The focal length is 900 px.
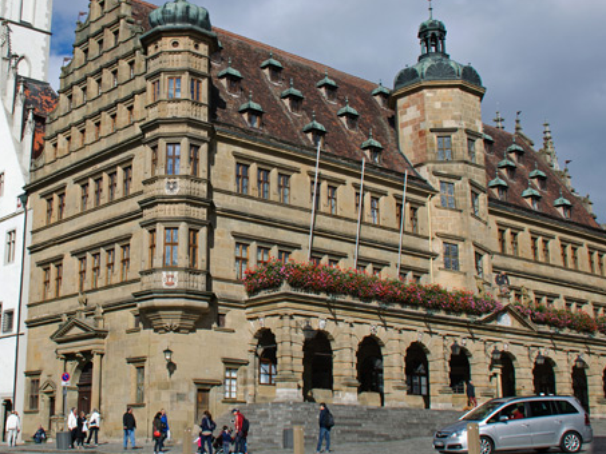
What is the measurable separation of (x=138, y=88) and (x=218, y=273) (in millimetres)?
8756

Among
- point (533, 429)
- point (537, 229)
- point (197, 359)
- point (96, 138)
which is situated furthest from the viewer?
point (537, 229)

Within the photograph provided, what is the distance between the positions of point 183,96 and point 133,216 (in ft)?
17.5

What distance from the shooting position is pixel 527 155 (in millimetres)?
60434

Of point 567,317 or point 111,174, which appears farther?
point 567,317

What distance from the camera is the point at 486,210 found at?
4860 cm

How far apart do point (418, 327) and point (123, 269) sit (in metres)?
12.5

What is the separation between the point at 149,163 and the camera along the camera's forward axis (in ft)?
119

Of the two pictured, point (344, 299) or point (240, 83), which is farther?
point (240, 83)

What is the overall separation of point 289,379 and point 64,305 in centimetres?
1255

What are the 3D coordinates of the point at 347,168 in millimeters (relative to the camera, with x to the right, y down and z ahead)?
(2065, -2757, 42893)

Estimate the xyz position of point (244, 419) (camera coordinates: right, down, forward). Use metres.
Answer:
(-1.78, 5.80, 27.19)

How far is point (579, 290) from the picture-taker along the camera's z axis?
56072 millimetres

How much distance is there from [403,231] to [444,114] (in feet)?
24.0

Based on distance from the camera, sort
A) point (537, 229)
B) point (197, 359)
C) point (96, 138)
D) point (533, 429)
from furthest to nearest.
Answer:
point (537, 229)
point (96, 138)
point (197, 359)
point (533, 429)

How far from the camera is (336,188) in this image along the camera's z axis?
42.4 metres

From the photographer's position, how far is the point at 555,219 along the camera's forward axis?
54.8m

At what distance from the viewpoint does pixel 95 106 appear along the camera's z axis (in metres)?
40.7

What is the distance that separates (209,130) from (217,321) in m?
7.82

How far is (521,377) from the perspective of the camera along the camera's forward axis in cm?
4343

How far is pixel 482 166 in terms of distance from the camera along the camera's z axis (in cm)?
4867

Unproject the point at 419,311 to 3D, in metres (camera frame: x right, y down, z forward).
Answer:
(4.80, 3.52, 38.23)

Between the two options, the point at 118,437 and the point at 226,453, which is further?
the point at 118,437
